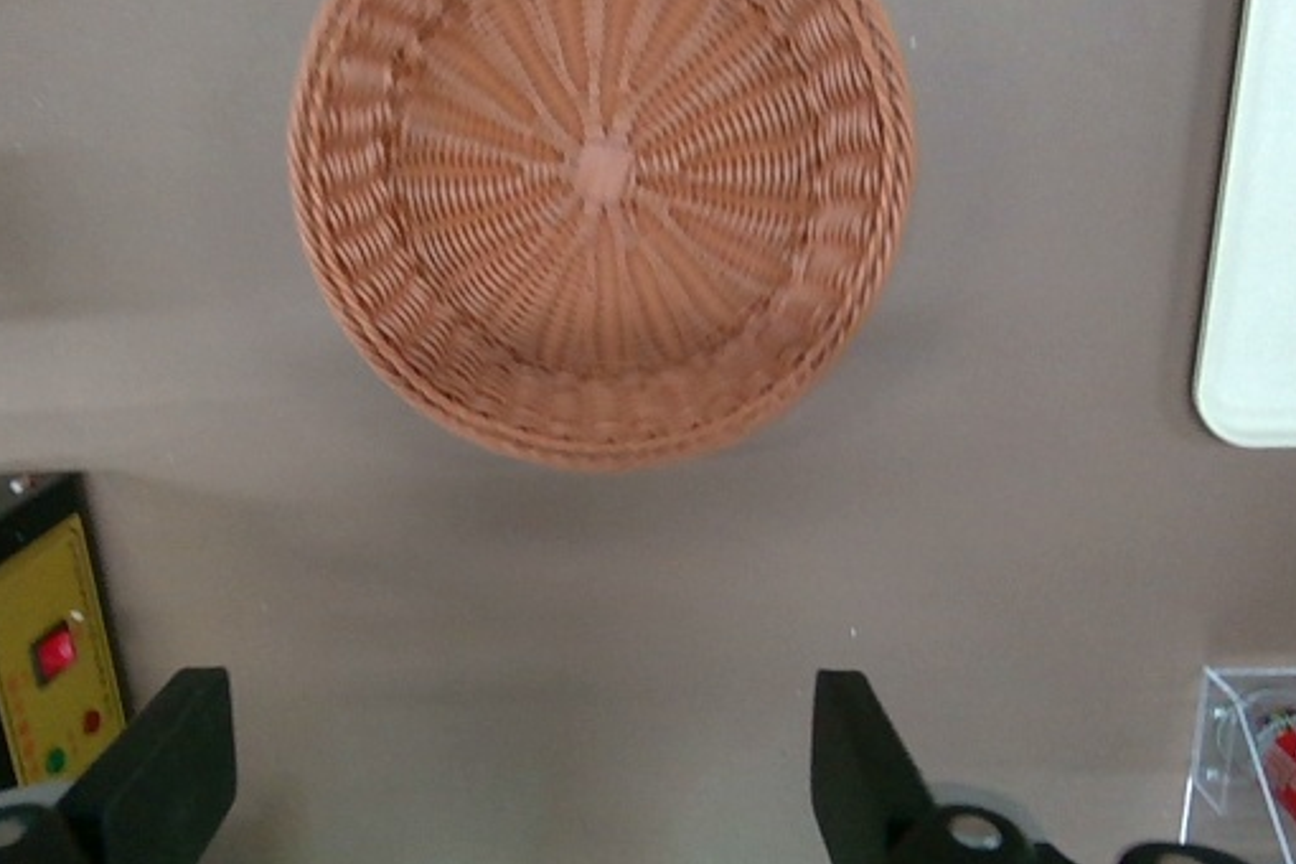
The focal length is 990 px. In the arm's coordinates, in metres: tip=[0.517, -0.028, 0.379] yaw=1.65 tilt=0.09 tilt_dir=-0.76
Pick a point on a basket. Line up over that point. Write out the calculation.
Basket: pixel (603, 179)
Where the gripper would land: (621, 314)
Error right in the picture ≈ -0.008 m
Error up in the picture ≈ 0.071 m
Picture right, in the arm's axes = (cos(yaw), sin(yaw)) = (cos(1.65), sin(1.65)) = (-0.079, 0.997)
Picture up, in the arm's axes = (-sin(yaw), cos(yaw)) = (-0.997, -0.079)
Move = error right × picture right + error up × picture up = -0.008 × (-0.079, 0.997) + 0.071 × (-0.997, -0.079) = (-0.070, -0.014) m
Target = tip + move = (0.517, -0.028) + (-0.070, -0.014) = (0.447, -0.042) m
Distance to move = √((-0.070)² + (-0.014)²) = 0.071 m
Lined up before the move (within 0.02 m)? 0.071 ≥ 0.02, so no
